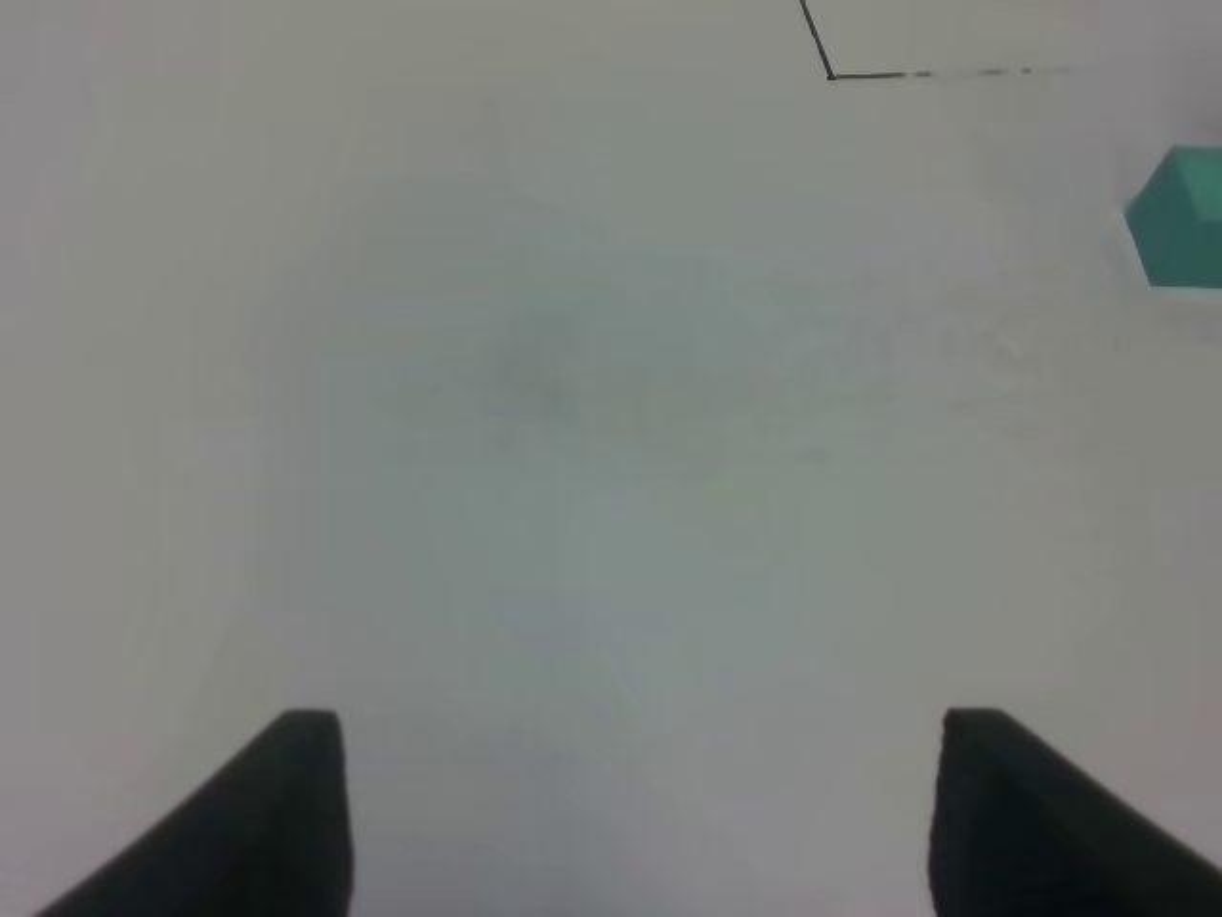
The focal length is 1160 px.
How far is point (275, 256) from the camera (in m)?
0.445
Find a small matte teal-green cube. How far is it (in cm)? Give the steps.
Pixel: (1177, 209)
Endpoints: (1174, 148), (1174, 285)
Apparent size = 285 - 148 = 137 px
True size ≈ 5.4 cm
Depth = focal length · true size / apparent size = 1160 · 5.4 / 137 = 45.7 cm
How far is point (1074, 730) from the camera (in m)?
0.369
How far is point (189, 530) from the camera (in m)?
0.383
